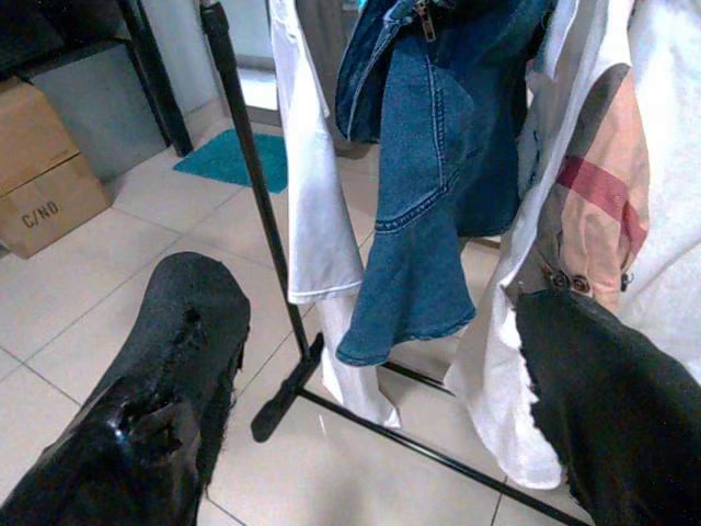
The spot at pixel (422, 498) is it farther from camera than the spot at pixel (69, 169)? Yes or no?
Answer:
no
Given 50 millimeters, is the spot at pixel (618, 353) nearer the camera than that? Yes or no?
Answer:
no
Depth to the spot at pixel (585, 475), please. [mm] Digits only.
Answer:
76
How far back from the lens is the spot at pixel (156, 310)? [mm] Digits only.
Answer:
72
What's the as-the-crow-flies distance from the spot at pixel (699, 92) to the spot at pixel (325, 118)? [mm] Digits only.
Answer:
303
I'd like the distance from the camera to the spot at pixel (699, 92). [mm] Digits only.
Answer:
354
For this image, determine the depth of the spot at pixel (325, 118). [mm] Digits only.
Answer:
375
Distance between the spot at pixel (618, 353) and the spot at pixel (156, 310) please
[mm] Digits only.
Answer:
75
